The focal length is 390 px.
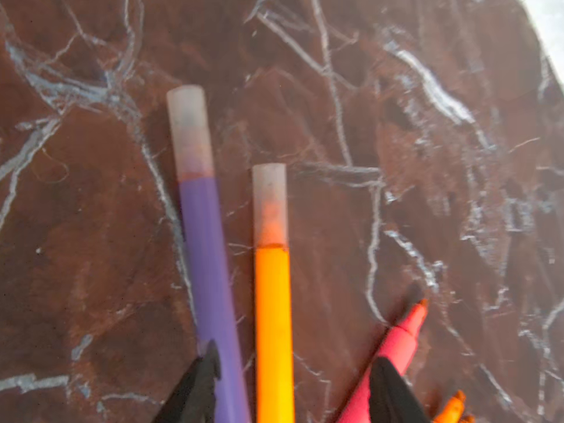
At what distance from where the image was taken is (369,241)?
22.4 centimetres

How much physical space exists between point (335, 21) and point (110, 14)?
0.413 feet

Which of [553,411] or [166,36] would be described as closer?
[166,36]

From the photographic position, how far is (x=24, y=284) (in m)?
0.14

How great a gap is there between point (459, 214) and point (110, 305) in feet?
0.73

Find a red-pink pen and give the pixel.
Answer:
(364, 390)

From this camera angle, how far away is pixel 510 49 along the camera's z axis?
0.33 metres

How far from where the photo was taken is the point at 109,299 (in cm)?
15.2

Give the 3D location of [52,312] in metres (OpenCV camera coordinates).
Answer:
(-0.078, 0.031, 0.142)

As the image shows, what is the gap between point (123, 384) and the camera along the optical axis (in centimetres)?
15.3

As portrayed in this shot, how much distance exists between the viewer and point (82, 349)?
0.15 metres

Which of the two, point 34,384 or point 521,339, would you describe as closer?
point 34,384

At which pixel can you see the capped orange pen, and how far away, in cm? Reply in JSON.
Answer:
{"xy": [272, 354], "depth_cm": 17.3}

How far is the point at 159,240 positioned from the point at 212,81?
0.231 feet

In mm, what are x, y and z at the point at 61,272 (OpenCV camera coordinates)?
(-77, 19, 143)

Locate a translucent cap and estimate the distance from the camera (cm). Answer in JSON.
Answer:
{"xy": [188, 130], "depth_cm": 16.0}

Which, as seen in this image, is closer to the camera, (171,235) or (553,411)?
(171,235)

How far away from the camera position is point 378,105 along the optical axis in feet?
0.77

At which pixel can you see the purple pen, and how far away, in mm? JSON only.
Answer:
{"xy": [213, 292], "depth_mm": 161}

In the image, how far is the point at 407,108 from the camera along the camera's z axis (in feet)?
0.82

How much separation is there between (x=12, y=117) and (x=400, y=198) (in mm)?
198
